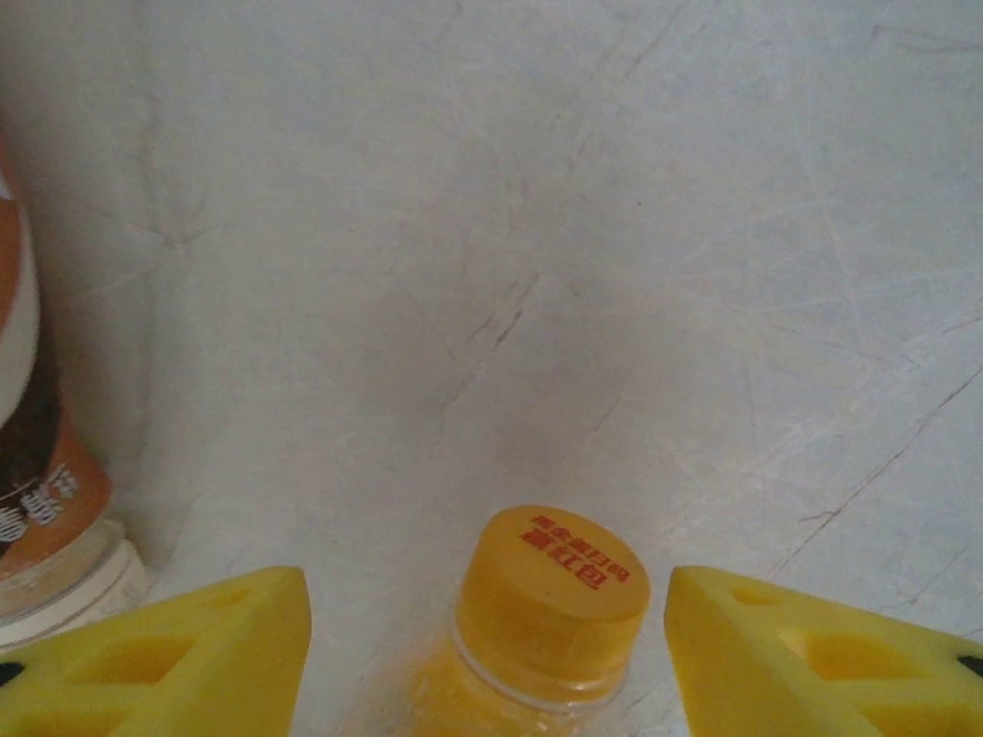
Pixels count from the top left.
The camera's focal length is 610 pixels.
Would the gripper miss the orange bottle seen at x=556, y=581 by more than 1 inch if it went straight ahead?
no
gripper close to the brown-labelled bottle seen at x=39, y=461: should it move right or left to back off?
right
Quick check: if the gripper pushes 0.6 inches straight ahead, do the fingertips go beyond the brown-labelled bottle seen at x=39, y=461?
no
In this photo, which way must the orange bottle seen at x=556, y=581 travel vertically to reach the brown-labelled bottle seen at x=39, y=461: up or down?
up
